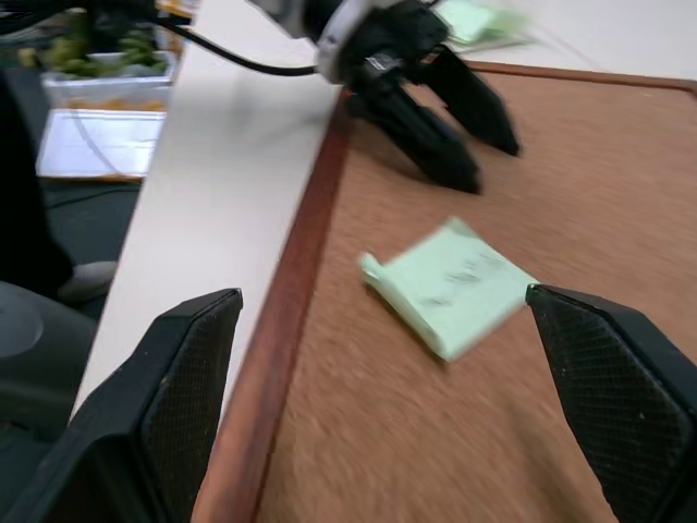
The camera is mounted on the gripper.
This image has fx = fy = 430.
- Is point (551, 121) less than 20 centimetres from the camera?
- No
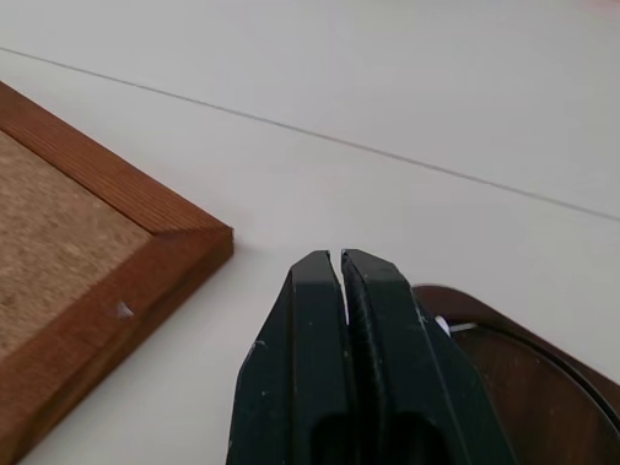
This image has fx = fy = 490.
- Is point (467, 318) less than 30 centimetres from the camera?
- Yes
